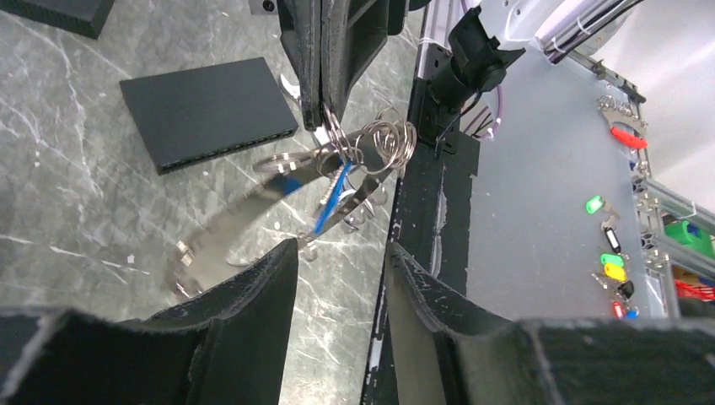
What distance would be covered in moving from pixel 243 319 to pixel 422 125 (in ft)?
1.622

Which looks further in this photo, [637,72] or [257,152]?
[637,72]

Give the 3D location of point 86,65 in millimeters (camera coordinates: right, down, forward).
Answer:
(-285, -147, 380)

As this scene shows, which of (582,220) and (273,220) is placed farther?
(582,220)

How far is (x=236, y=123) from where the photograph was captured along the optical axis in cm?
40.2

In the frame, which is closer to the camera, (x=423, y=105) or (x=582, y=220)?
(x=423, y=105)

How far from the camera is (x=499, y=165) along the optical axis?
57.8 cm

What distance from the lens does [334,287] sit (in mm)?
407

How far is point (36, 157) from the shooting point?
1.097ft

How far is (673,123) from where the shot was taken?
3.847 feet

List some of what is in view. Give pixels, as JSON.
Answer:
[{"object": "blue tag", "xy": [336, 191]}, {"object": "keyring", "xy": [338, 164]}]

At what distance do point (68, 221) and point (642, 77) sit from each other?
1.324 m

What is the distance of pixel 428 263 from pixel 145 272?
31.6 centimetres

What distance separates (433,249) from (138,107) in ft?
1.225

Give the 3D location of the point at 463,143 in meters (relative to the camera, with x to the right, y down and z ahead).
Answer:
(0.165, -0.094, 0.561)

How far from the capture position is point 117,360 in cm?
3.9

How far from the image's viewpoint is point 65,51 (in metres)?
0.376

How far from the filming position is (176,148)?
0.368m
